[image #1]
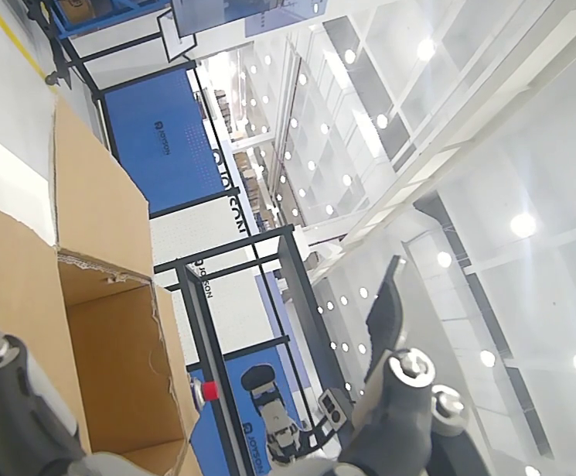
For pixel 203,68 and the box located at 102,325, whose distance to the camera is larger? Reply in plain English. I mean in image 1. As for pixel 203,68 and the box located at 102,325, the farther away is pixel 203,68.
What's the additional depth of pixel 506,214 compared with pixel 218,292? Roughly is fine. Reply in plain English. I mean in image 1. How much farther pixel 506,214 is than pixel 218,292 from the camera: 172 cm.
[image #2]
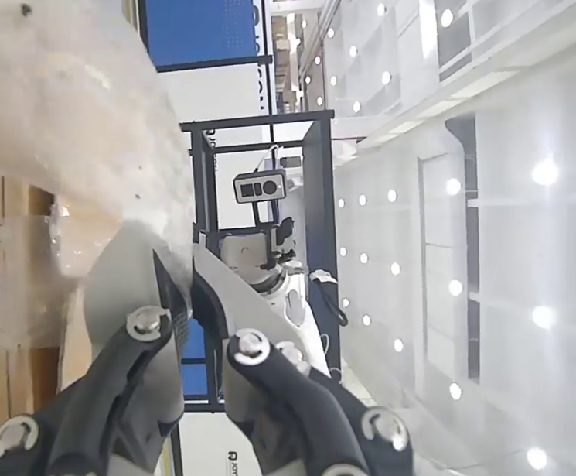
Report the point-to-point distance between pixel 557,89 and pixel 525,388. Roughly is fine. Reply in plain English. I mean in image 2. Measured in 3D, the distance from pixel 557,89 to pixel 525,388 is 325 cm.
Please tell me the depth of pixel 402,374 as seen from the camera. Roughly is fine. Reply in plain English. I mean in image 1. The camera sees pixel 402,374 at a depth of 8 cm.
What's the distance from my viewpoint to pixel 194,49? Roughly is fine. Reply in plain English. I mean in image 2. Relative to the camera, pixel 194,49 sits at a depth of 295 cm.
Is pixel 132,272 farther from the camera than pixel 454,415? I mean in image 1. yes
